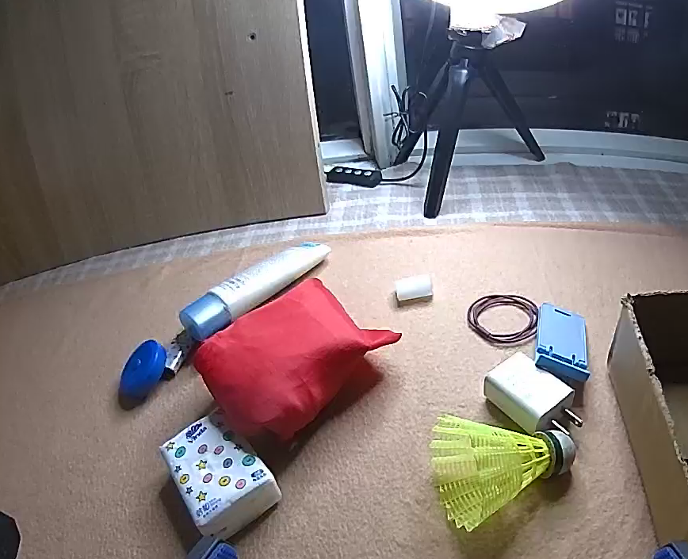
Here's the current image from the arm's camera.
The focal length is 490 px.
(1) Is pixel x=88, y=380 or pixel x=311, y=491 the nearer one?
Solution: Pixel x=311, y=491.
(2) Depth of pixel x=159, y=153 from the viewer?
Solution: 52.7cm.
(3) Checking: how far is pixel x=381, y=419 from my camera right now?
Solution: 30.4cm.
(4) Depth reading at pixel x=440, y=305?
Solution: 37.9cm.
(5) I want to know how far pixel x=609, y=317 is from the camera.
Solution: 33.4cm.
(6) Please tell me the depth of pixel x=376, y=327 as seen from the camera.
Solution: 37.4cm.
